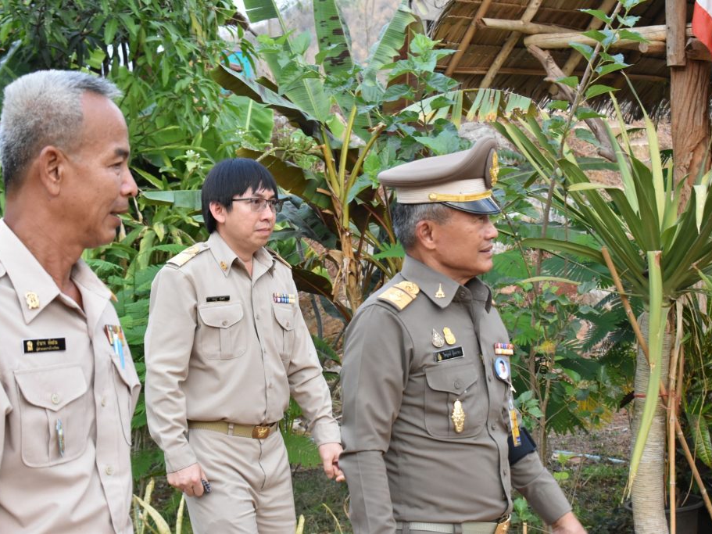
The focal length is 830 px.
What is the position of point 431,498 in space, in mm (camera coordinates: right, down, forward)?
(211, 652, 2354)

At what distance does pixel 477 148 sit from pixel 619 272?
5.55ft

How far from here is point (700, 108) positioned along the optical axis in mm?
6394

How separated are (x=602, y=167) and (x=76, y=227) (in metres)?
3.88

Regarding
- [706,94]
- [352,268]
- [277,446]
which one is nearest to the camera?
[277,446]

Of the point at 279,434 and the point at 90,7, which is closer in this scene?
the point at 279,434

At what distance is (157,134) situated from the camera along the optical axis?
22.8 feet

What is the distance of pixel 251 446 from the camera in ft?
10.8

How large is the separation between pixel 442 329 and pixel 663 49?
5044 millimetres

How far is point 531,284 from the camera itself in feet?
14.8

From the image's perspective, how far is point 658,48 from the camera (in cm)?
658

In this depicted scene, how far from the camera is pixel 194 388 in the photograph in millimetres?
3302

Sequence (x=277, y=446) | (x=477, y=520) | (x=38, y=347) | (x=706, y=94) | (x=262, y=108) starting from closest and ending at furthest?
(x=38, y=347)
(x=477, y=520)
(x=277, y=446)
(x=706, y=94)
(x=262, y=108)

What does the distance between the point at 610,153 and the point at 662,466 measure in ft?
11.7

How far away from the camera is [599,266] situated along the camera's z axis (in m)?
4.53

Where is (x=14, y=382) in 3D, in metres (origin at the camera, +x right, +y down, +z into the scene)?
(-0.63, 0.21, 1.52)

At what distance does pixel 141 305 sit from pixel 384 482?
2.88 metres

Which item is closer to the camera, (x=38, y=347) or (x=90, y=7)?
(x=38, y=347)

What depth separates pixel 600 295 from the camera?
12247 millimetres

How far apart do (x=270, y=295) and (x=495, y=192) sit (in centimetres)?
164

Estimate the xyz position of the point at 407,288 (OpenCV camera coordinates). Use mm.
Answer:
(155, 66, 2515)

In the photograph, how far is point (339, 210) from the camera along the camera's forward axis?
5284mm

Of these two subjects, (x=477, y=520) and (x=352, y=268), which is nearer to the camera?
(x=477, y=520)
